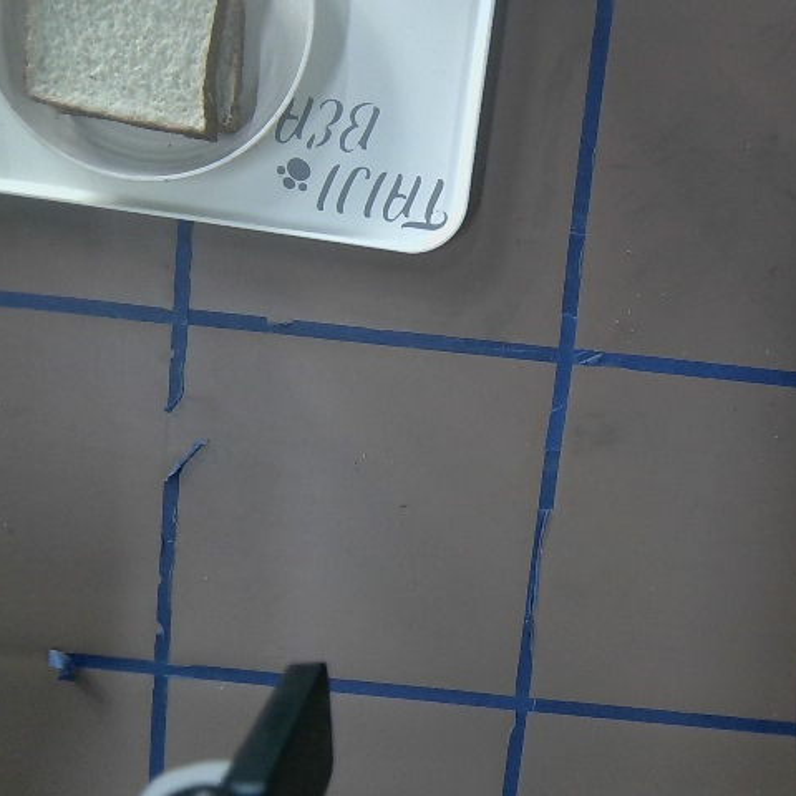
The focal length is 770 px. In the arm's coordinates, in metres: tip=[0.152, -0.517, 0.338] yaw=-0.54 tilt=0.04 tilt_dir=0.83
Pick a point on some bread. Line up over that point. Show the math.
Bread: pixel (155, 65)
Going straight down, the gripper lands at: (519, 449)
Gap right in the image ≈ -0.199 m
Gap up in the image ≈ 0.228 m
Image right, in the arm's axes = (cos(yaw), sin(yaw)) = (cos(-0.54), sin(-0.54)) = (0.858, -0.514)
Image up, in the arm's axes = (-sin(yaw), cos(yaw)) = (0.514, 0.858)
Move = gap right × image right + gap up × image up = -0.199 × (0.858, -0.514) + 0.228 × (0.514, 0.858) = (-0.054, 0.298) m
Target = tip + move = (0.152, -0.517) + (-0.054, 0.298) = (0.098, -0.219) m
Distance to move = √((-0.054)² + 0.298²) = 0.303 m
Lined up to begin with (within 0.02 m)? 0.303 ≥ 0.02, so no
